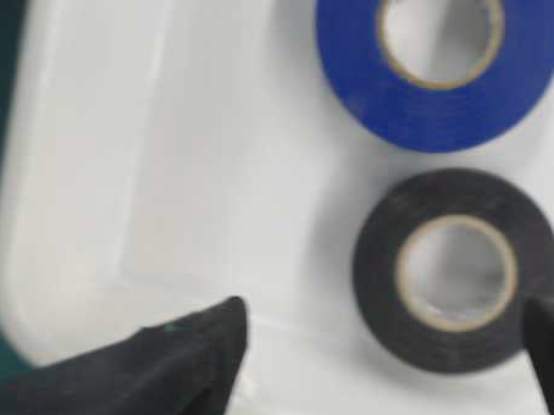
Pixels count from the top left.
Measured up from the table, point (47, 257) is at 25 mm.
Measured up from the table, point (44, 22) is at 40 mm.
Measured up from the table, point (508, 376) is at 0 mm.
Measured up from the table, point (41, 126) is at 35 mm.
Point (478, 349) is 38 mm above the table.
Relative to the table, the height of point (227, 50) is 0 mm.
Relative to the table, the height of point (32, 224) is 32 mm.
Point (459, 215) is 28 mm above the table.
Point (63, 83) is 30 mm above the table.
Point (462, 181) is 25 mm above the table.
